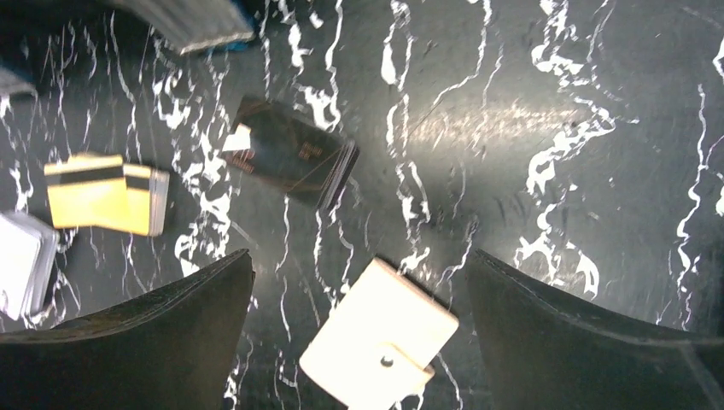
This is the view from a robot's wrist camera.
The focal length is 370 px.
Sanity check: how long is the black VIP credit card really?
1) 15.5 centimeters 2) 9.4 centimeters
2
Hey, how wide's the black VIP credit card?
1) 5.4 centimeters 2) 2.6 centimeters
1
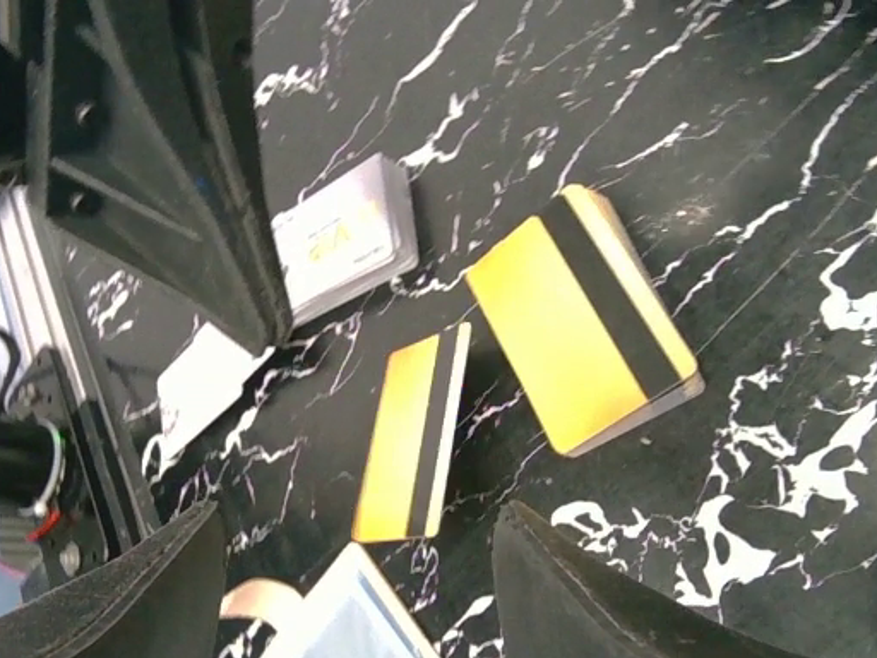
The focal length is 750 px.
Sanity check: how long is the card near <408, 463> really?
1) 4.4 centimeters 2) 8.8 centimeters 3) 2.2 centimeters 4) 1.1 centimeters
2
